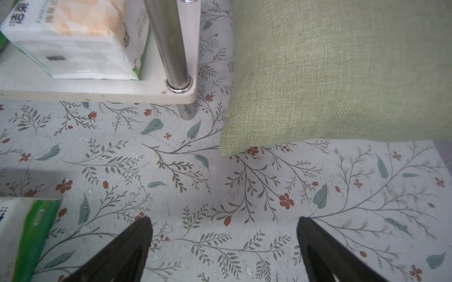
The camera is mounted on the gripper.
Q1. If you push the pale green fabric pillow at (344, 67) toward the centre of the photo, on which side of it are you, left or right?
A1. right

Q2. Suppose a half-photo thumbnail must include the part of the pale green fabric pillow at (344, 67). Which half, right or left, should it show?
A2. right

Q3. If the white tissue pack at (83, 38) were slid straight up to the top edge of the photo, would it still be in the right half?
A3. no

